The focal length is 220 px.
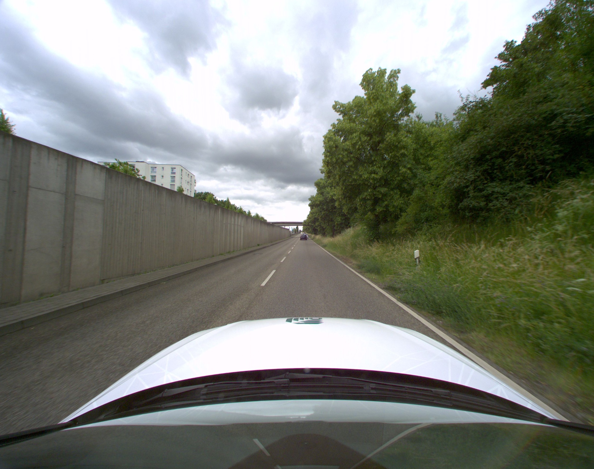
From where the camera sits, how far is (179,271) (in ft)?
29.1

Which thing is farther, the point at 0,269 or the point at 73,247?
the point at 73,247

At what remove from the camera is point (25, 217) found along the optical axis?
4.56 m

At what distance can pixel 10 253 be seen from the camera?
14.3 ft

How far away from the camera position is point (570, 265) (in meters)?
3.30

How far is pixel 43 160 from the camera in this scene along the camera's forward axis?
16.1ft

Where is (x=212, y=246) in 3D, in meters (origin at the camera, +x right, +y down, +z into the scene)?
(-5.62, 0.84, 14.11)

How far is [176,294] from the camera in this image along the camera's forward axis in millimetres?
5949

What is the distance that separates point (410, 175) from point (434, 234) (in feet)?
14.6

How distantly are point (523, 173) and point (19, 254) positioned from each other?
12.4 meters

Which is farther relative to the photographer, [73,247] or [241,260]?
[241,260]

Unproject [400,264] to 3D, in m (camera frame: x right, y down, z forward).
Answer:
(3.02, 0.93, 6.74)

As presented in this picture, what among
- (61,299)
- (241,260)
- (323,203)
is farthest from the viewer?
(323,203)

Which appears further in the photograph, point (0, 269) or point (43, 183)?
point (43, 183)

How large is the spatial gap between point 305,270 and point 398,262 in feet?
13.2

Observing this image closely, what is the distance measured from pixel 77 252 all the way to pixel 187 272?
3726 mm

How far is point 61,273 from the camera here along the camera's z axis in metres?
5.28

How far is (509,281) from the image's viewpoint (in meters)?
3.53

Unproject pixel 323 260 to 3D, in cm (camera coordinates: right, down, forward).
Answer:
(131, 161, 1304)

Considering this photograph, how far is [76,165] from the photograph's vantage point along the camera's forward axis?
5.62 meters

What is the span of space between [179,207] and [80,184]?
180 inches

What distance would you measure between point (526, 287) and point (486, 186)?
4.54 m

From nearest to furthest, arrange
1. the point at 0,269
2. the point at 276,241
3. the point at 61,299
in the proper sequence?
the point at 0,269 < the point at 61,299 < the point at 276,241
